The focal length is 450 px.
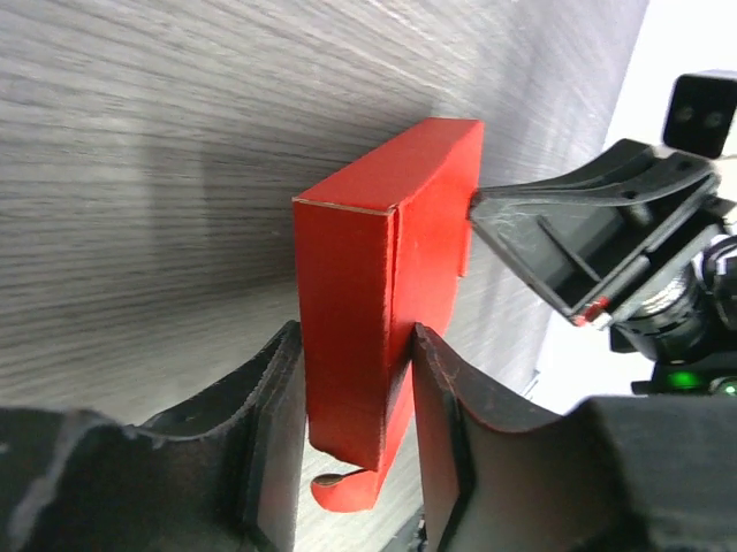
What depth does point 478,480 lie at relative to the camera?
2.45 inches

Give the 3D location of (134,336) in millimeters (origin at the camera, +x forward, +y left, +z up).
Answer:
(118, 62, -15)

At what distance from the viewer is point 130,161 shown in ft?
0.340

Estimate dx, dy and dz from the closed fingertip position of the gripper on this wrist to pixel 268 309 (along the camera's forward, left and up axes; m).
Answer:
(0.008, 0.032, 0.007)

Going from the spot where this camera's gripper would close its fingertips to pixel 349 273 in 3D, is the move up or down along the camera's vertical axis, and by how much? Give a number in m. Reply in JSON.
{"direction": "up", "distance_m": 0.019}

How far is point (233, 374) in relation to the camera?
98 mm

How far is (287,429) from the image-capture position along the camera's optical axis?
102 mm

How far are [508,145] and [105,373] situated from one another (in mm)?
273

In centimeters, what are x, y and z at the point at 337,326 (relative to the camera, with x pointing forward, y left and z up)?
(11.3, 0.8, -1.2)

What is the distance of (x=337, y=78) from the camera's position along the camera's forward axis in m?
0.151

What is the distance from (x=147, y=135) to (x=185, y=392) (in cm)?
7.6

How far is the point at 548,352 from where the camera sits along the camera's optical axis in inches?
28.68

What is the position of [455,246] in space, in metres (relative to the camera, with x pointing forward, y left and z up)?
(0.200, -0.038, 0.014)

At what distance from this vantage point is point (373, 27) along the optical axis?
0.518 ft

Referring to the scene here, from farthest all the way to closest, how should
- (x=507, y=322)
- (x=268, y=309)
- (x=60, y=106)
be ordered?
1. (x=507, y=322)
2. (x=268, y=309)
3. (x=60, y=106)

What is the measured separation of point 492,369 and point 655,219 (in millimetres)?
268

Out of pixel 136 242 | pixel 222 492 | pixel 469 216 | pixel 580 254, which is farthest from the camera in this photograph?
pixel 580 254

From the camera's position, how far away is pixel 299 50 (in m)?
0.134

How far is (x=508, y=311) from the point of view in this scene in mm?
441

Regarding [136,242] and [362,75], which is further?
[362,75]

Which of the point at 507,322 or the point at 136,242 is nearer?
the point at 136,242

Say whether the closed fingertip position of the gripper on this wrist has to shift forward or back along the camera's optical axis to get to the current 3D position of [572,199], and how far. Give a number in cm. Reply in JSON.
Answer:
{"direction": "forward", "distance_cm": 6.6}

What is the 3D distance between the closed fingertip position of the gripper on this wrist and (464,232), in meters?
0.095

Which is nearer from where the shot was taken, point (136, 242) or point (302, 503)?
point (136, 242)

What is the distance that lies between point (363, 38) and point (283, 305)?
0.097 metres

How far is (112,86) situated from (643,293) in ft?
0.801
